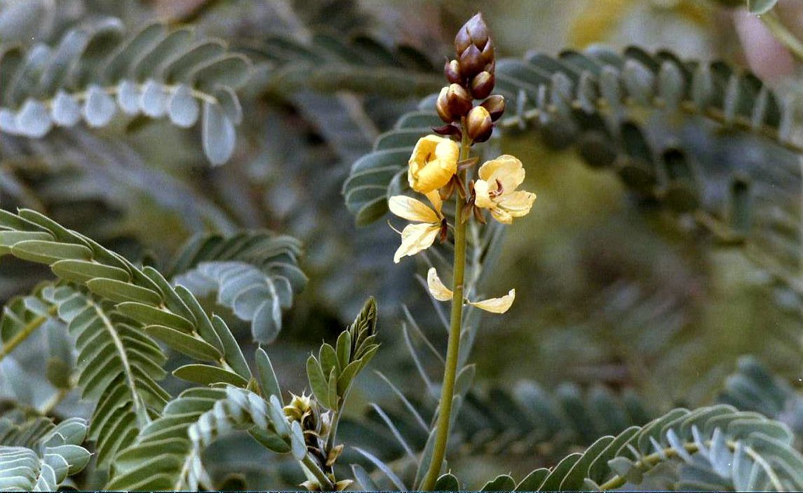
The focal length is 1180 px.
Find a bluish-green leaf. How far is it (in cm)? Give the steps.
Position in the image: (209, 375)
Endpoints: (173, 370), (247, 381)
Size in the image = √((247 − 173)² + (381 − 370)²) = 75 px
True size ≈ 3.7 cm
Distance = focal length × true size ÷ size in the image = 1180 × 3.7 ÷ 75 = 58.2 cm
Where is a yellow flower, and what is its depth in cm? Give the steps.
Position in the image: (482, 305)
Endpoints: (426, 283), (510, 306)
Size in the image = √((510 − 426)² + (306 − 283)²) = 87 px
True size ≈ 4.1 cm
Distance = focal length × true size ÷ size in the image = 1180 × 4.1 ÷ 87 = 55.6 cm
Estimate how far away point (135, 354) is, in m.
0.655
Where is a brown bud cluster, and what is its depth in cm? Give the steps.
Position in the image: (470, 84)
Endpoints: (469, 137), (477, 14)
Size in the image = √((477 − 469)² + (137 − 14)²) = 123 px
True size ≈ 5.7 cm
Distance = focal length × true size ÷ size in the image = 1180 × 5.7 ÷ 123 = 54.7 cm
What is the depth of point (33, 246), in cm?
58.8
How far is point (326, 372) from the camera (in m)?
0.579
